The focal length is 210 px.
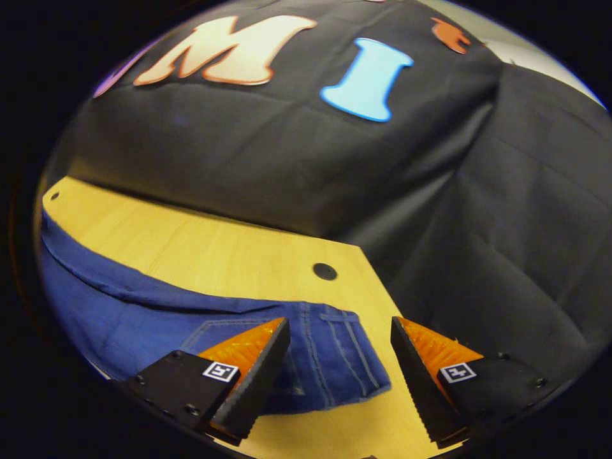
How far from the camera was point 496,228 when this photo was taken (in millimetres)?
427

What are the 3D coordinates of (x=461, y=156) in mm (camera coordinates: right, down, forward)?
(510, -294, 499)

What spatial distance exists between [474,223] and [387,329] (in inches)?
20.00

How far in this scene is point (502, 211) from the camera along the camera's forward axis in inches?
16.10

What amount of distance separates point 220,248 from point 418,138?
547 mm

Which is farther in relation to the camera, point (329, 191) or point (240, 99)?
point (329, 191)

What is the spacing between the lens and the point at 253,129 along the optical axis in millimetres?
333

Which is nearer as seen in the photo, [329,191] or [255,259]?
[255,259]

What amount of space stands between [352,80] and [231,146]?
0.914 ft

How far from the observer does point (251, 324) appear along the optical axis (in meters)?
0.221

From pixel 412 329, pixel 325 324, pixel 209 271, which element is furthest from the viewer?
pixel 209 271

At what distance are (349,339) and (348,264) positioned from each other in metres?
0.264

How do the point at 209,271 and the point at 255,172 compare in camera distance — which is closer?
the point at 209,271

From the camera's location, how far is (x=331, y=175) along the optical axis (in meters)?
0.438

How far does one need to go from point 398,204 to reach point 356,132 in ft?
0.997

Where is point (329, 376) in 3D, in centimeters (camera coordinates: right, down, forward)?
(1.6, 18.4, 16.8)

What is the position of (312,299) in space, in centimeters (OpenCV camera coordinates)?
(0.7, 13.5, 32.6)

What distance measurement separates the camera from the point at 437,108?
0.358 meters

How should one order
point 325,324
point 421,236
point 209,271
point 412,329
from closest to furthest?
point 412,329 < point 325,324 < point 209,271 < point 421,236

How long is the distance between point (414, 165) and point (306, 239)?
380mm

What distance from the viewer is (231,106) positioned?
292 mm

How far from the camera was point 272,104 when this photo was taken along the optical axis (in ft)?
1.007

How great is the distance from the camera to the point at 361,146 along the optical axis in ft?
1.321
